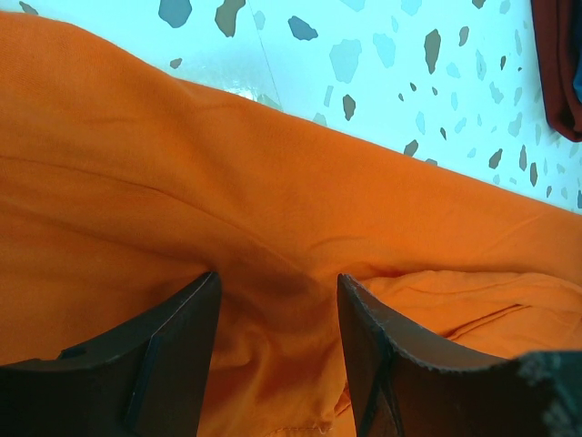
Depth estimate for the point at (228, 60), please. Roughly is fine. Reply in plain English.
6 in, roughly.

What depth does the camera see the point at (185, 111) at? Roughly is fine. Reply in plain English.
5 in or so.

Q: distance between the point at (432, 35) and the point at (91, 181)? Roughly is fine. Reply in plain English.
About 8 in.

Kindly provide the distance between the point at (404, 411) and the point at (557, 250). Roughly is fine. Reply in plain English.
Around 13 in.

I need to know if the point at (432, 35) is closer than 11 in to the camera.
yes

